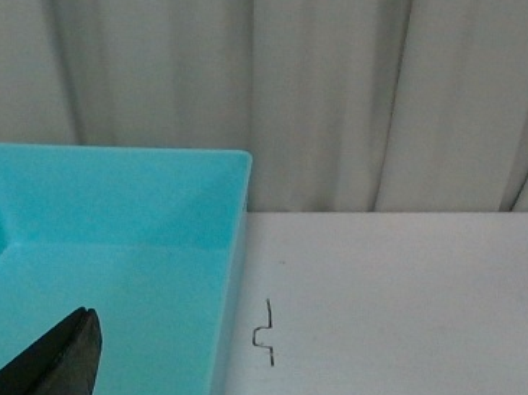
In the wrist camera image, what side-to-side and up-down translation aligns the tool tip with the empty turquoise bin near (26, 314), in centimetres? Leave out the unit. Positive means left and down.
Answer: +20.5, +24.8
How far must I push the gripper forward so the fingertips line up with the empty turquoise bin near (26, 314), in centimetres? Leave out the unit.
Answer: 27.3
